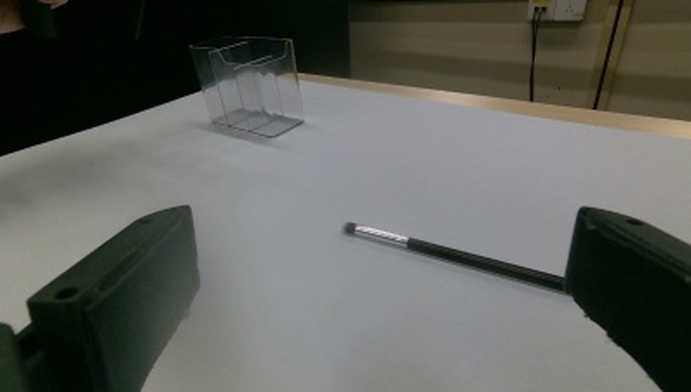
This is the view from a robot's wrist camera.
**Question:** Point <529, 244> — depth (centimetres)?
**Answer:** Approx. 24.8 cm.

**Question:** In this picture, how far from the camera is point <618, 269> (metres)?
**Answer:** Approx. 0.077 m.

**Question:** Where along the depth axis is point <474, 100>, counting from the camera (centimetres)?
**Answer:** Approx. 54.4 cm.

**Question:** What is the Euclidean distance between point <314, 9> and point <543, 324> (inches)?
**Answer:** Approx. 52.1 in.

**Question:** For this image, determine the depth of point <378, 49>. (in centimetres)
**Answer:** Approx. 171.5 cm.

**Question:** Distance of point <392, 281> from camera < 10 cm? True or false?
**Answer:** False.

